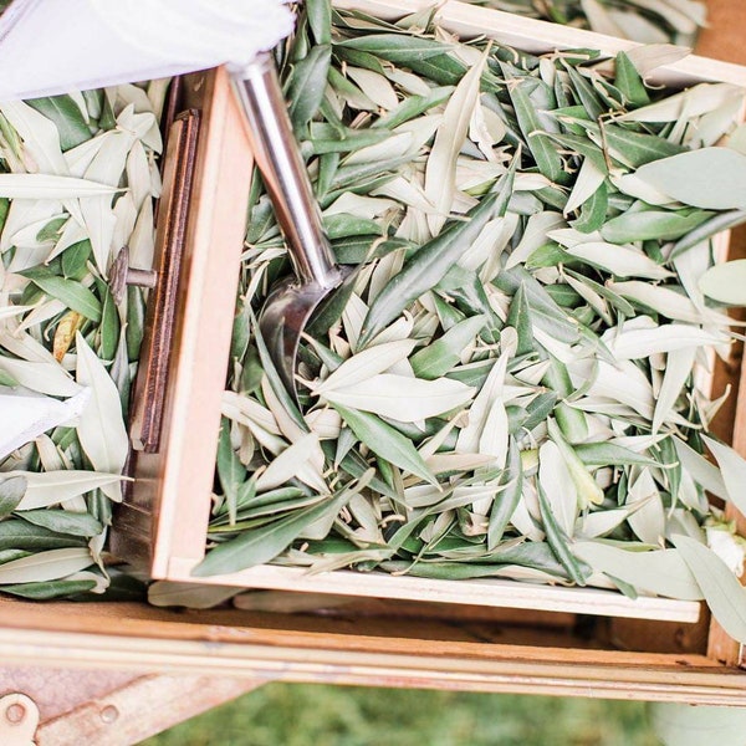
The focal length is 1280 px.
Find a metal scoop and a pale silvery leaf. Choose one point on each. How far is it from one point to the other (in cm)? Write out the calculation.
Metal scoop: at (289, 216), depth ≈ 50.8 cm
Pale silvery leaf: at (450, 144), depth ≈ 54.9 cm
Offset in the image plane ≈ 7.5 cm
Depth offset = 54.9 − 50.8 = 4.1 cm
Distance = √(offset in the image plane² + depth offset²) = √(7.5² + 4.1²) = 8.5 cm
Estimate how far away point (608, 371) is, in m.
0.594
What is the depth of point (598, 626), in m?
0.739
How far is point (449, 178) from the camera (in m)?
0.548
